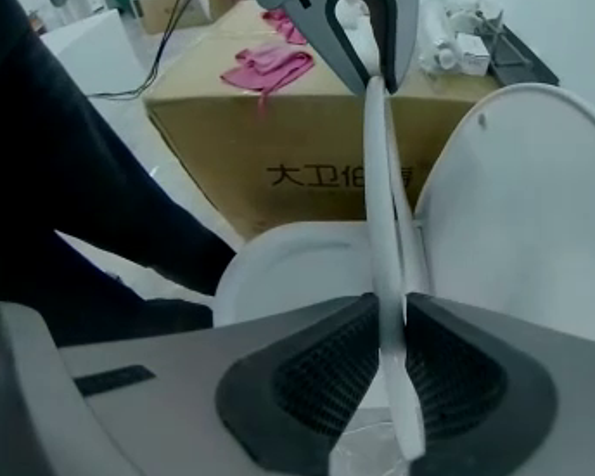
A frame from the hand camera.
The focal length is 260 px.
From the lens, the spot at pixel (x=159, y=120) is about five hundred six millimetres away.
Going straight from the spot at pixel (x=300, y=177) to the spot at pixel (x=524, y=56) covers five hundred eighty-nine millimetres.
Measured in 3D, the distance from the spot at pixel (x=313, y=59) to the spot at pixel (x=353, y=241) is three hundred ninety-one millimetres.
